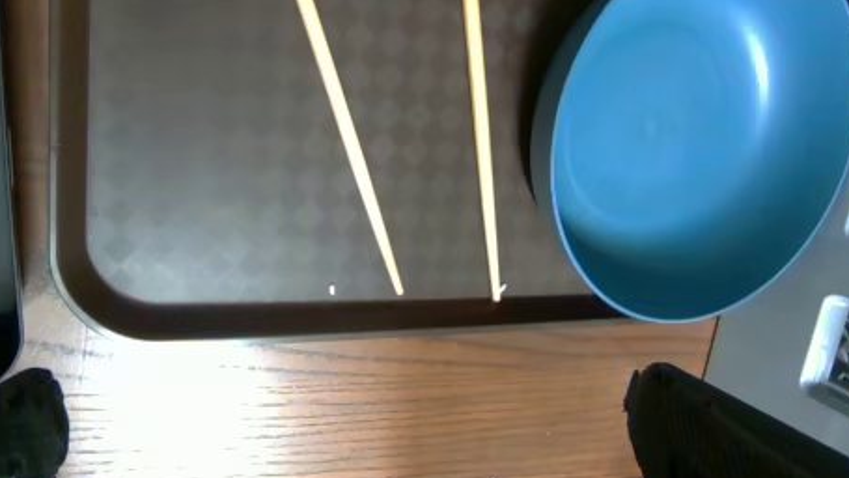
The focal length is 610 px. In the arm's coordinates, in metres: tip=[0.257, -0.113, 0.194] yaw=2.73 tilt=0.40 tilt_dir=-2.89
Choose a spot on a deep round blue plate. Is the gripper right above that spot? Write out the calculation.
Deep round blue plate: at (708, 120)
Going straight down, the gripper lands at: (204, 168)
Gap right in the image ~ 0.294 m
Gap up in the image ~ 0.016 m
Image right, in the arm's axes = (cos(yaw), sin(yaw)) = (cos(2.73), sin(2.73)) = (-0.916, 0.400)
Image up, in the arm's axes = (-sin(yaw), cos(yaw)) = (-0.400, -0.916)
Move = gap right * image right + gap up * image up = 0.294 * (-0.916, 0.400) + 0.016 * (-0.400, -0.916) = (-0.276, 0.103) m
Goal = tip + move = (0.257, -0.113) + (-0.276, 0.103) = (-0.019, -0.010) m
Length of the move = sqrt((-0.276)**2 + 0.103**2) = 0.295 m
Lined up (within 0.02 m)? 0.295 >= 0.02, so no
